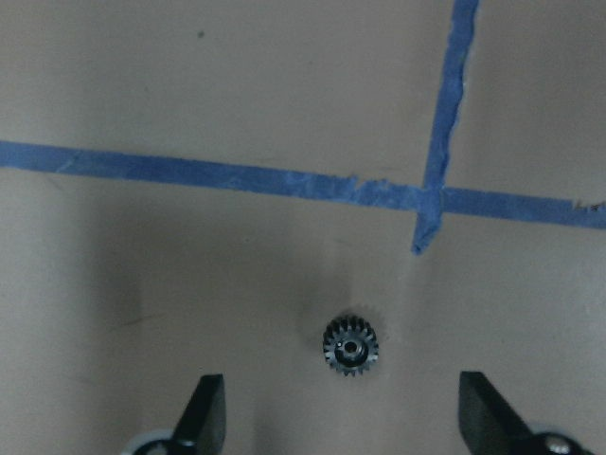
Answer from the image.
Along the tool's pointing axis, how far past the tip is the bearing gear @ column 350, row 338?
Around 0.6 inches to go.

